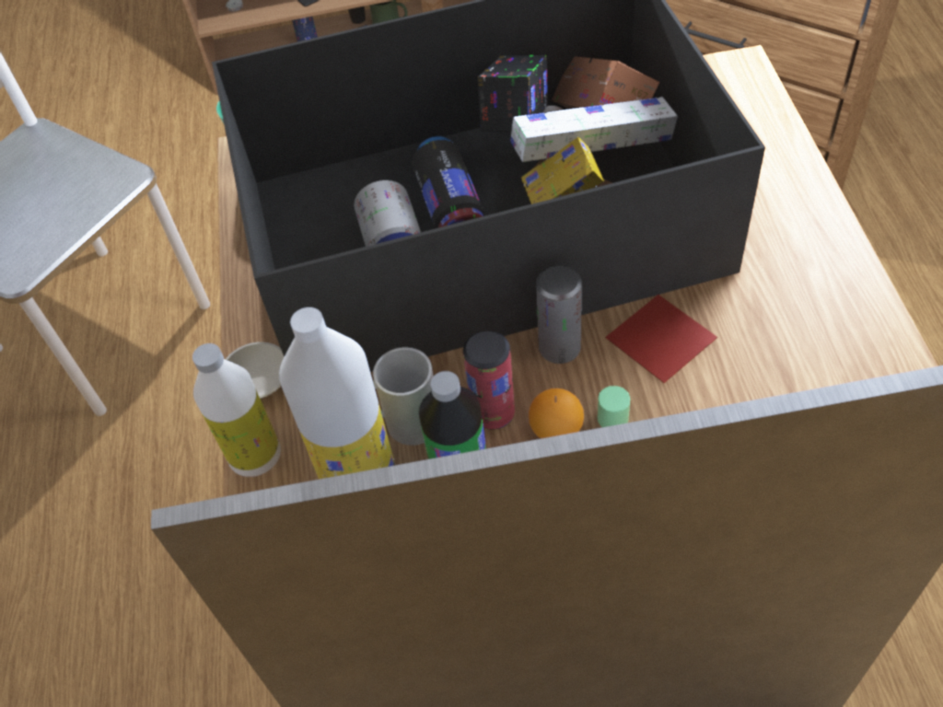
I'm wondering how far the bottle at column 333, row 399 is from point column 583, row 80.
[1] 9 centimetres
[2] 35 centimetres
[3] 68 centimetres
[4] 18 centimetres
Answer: [3] 68 centimetres
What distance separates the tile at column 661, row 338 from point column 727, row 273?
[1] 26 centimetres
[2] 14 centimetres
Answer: [2] 14 centimetres
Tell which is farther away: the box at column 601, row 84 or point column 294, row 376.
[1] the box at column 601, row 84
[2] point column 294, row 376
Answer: [1] the box at column 601, row 84
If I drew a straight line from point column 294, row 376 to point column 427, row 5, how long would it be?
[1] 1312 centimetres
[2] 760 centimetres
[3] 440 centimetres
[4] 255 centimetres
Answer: [4] 255 centimetres
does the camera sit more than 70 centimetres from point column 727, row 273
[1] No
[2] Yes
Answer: [2] Yes
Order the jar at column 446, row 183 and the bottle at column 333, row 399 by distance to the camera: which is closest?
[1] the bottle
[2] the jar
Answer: [1] the bottle
